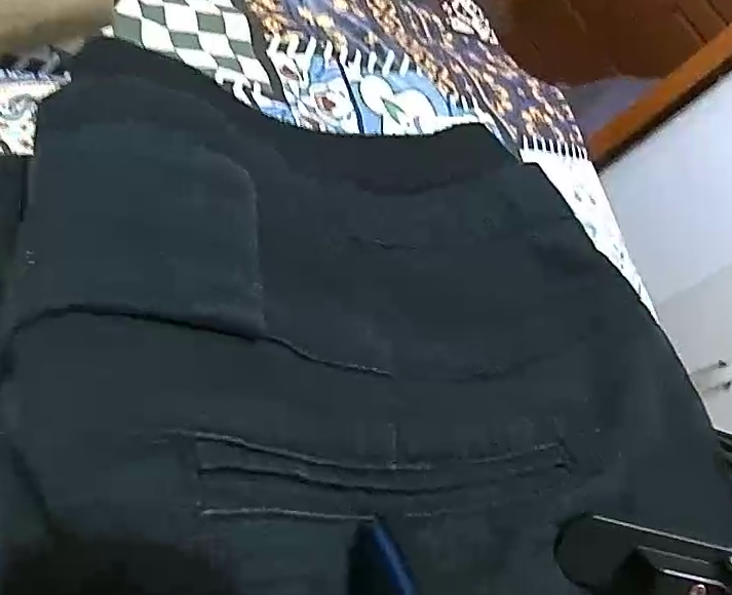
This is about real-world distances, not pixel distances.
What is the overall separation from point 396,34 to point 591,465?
33.3 cm

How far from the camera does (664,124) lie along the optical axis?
132.7 centimetres

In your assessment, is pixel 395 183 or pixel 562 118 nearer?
pixel 395 183

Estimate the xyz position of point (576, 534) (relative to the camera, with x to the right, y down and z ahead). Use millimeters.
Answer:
(56, 57, 145)

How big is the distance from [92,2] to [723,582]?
10.01 inches

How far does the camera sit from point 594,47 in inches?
77.91

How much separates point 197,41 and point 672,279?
1377 mm

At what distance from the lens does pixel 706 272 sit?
1300 millimetres

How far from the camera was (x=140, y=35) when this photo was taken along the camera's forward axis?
238mm

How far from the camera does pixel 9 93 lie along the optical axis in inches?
6.99

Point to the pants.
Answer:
[313, 344]

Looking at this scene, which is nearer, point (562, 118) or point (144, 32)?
point (144, 32)

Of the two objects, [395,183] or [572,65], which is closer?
[395,183]

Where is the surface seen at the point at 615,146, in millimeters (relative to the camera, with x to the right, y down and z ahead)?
(613, -367, 1411)

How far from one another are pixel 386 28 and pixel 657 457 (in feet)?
1.094

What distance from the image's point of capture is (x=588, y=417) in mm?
180

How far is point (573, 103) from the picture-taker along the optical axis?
1.765m

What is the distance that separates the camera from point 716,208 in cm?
126.7
